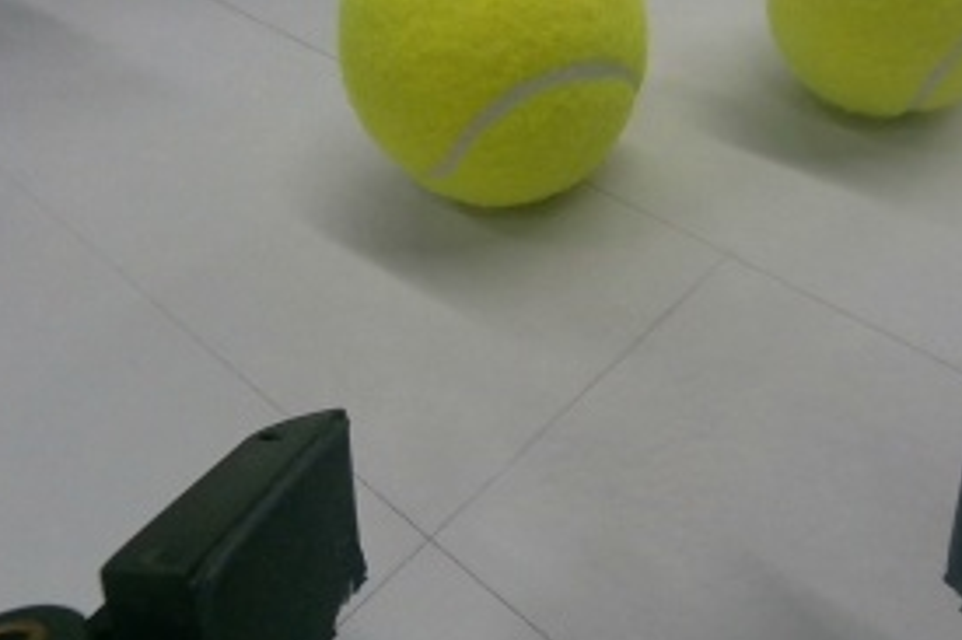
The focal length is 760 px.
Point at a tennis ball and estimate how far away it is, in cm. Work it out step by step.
Location: (494, 78)
Edges: (351, 101), (631, 101)
Span in pixels = 631 - 351 = 280 px
Real span ~ 5.7 cm
Distance = focal length * real span / span in pixels = 760 * 5.7 / 280 = 15.5 cm
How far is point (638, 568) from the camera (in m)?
0.13
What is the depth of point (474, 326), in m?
0.16
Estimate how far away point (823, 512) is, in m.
0.14
